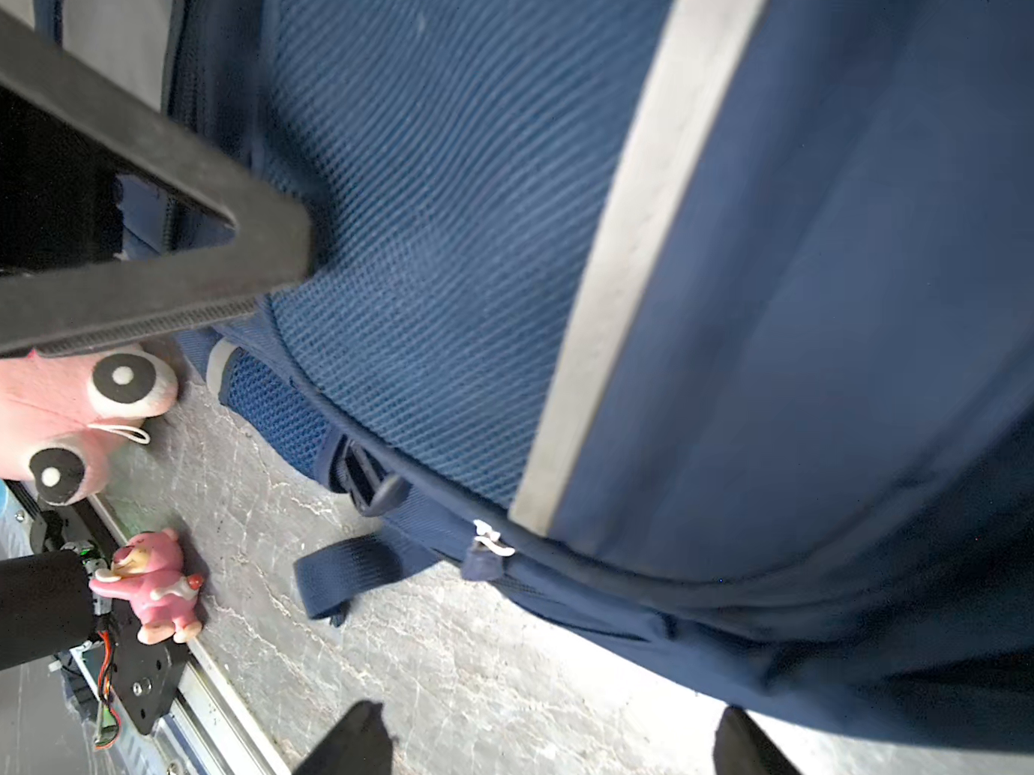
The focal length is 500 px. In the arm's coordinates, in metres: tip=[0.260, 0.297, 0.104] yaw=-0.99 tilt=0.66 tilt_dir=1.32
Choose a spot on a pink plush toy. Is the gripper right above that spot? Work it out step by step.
Pink plush toy: pixel (147, 580)
Going straight down, the gripper lands at: (666, 591)
Offset right in the image ~ -0.291 m
Offset up in the image ~ -0.024 m (measured parallel to the ground, though from here the point appears above the landing spot)
Image right, in the arm's axes = (cos(yaw), sin(yaw)) = (cos(-0.99), sin(-0.99)) = (0.549, -0.836)
Image up, in the arm's axes = (-sin(yaw), cos(yaw)) = (0.836, 0.549)
Move = offset right * image right + offset up * image up = -0.291 * (0.549, -0.836) + (-0.024) * (0.836, 0.549) = (-0.180, 0.230) m
Goal = tip + move = (0.260, 0.297) + (-0.180, 0.230) = (0.080, 0.527) m
Distance to move = sqrt((-0.180)**2 + 0.230**2) = 0.292 m
Lined up (within 0.02 m)? 0.292 >= 0.02, so no
